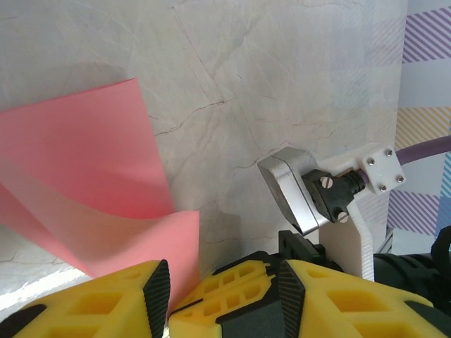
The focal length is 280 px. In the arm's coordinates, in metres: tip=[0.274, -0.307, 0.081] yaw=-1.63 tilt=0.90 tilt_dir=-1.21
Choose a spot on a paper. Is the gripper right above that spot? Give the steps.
Paper: at (85, 193)
Where the gripper would land: (125, 231)
Offset right in the picture ≈ -0.017 m
Offset up in the picture ≈ 0.022 m
Picture right, in the arm's axes = (cos(yaw), sin(yaw)) = (cos(-1.63), sin(-1.63)) = (-0.059, -0.998)
Picture up, in the arm's axes = (-sin(yaw), cos(yaw)) = (0.998, -0.059)
Move = offset right · picture right + offset up · picture up = -0.017 · (-0.059, -0.998) + 0.022 · (0.998, -0.059) = (0.023, 0.016) m
New position = tip + move = (0.274, -0.307) + (0.023, 0.016) = (0.297, -0.291) m
Distance to move = √(0.023² + 0.016²) = 0.028 m
Lined up (within 0.02 m)? 0.028 ≥ 0.02, so no
